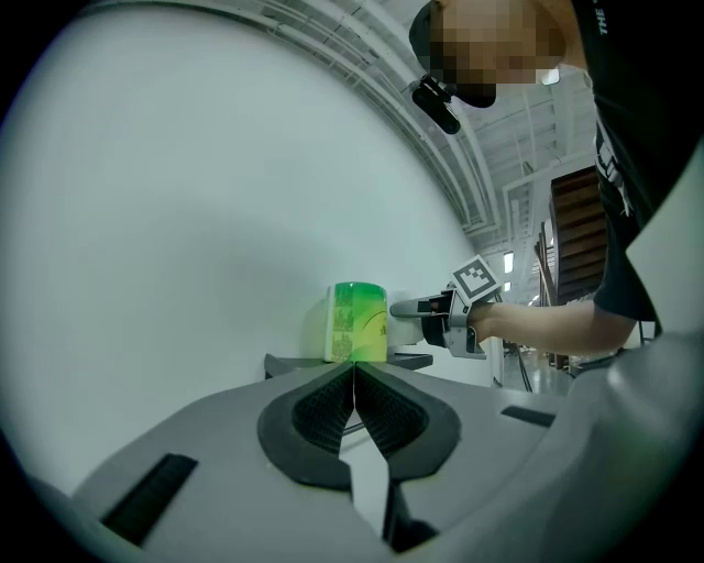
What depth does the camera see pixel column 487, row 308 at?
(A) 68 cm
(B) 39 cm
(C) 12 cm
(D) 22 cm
(D)
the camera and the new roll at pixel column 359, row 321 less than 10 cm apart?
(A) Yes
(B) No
(B)
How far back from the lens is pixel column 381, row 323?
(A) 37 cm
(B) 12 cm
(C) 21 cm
(C)
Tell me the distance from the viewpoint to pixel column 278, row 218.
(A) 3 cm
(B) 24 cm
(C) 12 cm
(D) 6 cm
(B)
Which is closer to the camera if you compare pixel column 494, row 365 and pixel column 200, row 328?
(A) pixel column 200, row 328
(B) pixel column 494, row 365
(A)
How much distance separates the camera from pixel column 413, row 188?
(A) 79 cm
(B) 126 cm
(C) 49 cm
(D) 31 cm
(A)
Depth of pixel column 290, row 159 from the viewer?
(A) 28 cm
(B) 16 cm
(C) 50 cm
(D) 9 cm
(A)
